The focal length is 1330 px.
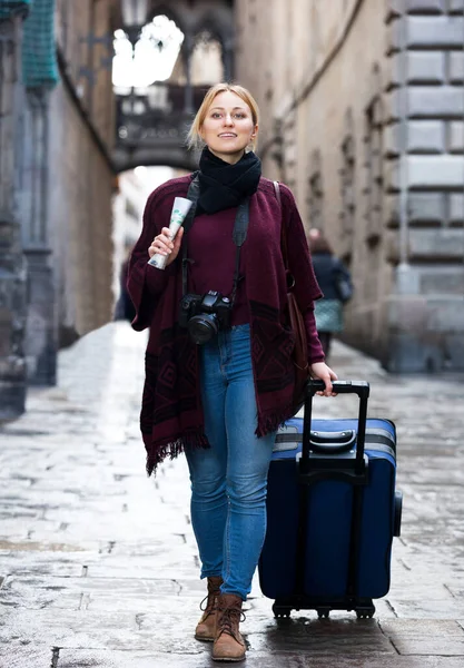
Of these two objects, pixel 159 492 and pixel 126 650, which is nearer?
pixel 126 650

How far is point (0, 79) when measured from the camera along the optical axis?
33.5 ft

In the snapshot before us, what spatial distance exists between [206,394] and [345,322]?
16849 millimetres

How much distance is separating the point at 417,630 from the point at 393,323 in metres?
11.5

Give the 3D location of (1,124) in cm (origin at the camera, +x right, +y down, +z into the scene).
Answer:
(-179, -163, 1033)

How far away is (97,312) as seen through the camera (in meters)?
6.80

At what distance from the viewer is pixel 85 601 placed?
14.3 ft

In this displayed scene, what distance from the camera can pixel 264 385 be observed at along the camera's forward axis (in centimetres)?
381

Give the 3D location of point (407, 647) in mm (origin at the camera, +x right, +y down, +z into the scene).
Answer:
(516, 920, 3893)

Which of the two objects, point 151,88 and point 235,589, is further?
point 151,88

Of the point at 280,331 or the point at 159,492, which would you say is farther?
the point at 159,492

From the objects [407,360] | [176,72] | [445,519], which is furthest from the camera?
[176,72]

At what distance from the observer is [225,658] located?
3.72m

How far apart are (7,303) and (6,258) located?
34 cm

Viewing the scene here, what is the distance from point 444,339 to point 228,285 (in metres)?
12.0

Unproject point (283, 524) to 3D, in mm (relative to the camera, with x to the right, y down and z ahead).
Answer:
(158, 591, 4102)

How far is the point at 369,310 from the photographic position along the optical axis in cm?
1750

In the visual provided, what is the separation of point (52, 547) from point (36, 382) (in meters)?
8.36

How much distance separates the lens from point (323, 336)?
47.9 feet

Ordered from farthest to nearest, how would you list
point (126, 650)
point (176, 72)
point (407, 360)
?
point (176, 72) → point (407, 360) → point (126, 650)

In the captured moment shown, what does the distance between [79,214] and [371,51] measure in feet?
25.8

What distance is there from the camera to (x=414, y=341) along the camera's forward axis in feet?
50.6

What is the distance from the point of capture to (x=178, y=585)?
15.4ft
